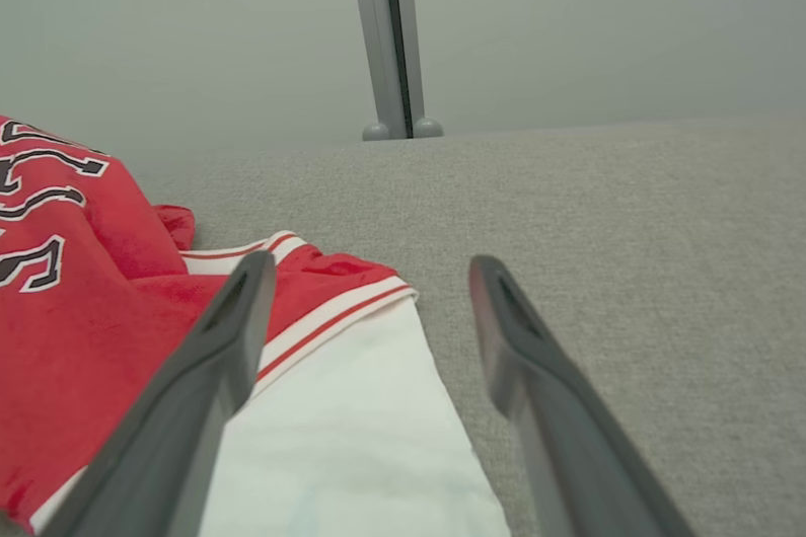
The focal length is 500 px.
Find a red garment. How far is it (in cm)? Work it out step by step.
Position in the image: (30, 293)
Endpoints: (40, 504), (159, 206)
Size in the image = sqrt((159 - 40)^2 + (504 - 206)^2) = 321 px
Actual size ≈ 13.2 cm
Depth = focal length * actual size / size in the image = 500 * 13.2 / 321 = 20.6 cm
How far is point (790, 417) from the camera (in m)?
0.164
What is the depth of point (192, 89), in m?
0.682
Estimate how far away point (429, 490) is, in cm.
15.8
